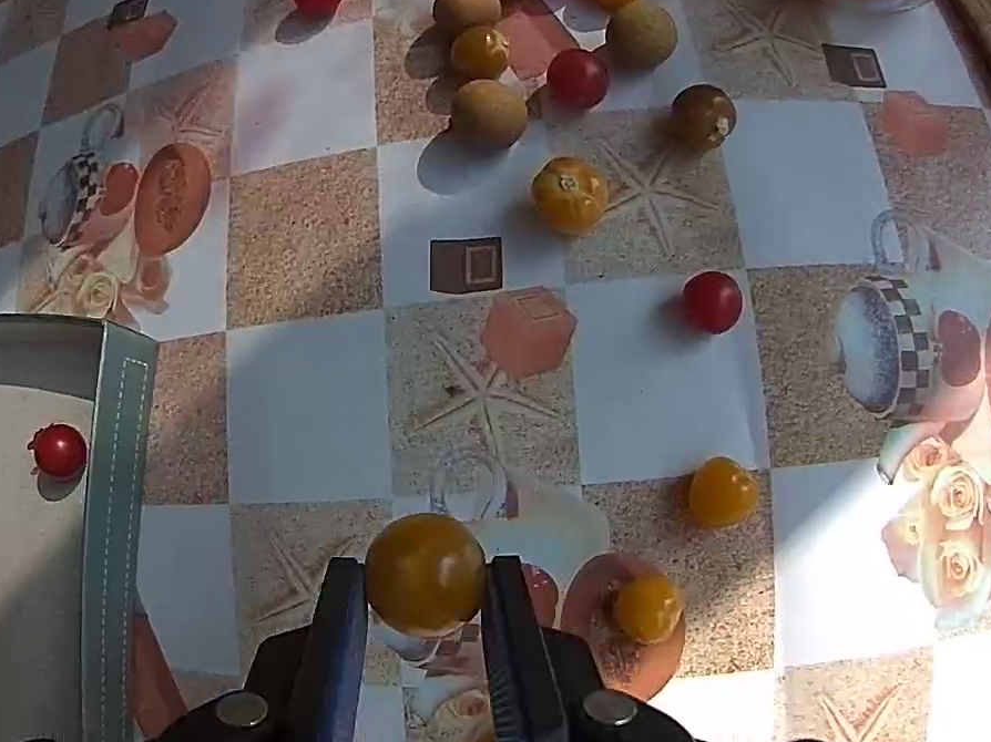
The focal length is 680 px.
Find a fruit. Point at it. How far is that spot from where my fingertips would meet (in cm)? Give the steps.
Where the fingertips would meet: at (425, 595), depth ≈ 12.9 cm
Fruit: at (427, 564), depth ≈ 11.1 cm
Ahead = object depth - fingertip depth = 11.1 - 12.9 = -1.8 cm
Right of the fingertips ≈ 0.0 cm
Down from the fingertips ≈ -1.1 cm
Straight-line distance = √(ahead² + right² + down²) = √((-1.8)² + 0.0² + (-1.1)²) = 2.1 cm
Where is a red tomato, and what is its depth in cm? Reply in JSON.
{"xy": [575, 74], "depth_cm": 21.2}
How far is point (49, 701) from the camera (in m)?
0.255
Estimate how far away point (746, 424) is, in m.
0.202
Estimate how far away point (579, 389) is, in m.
0.218
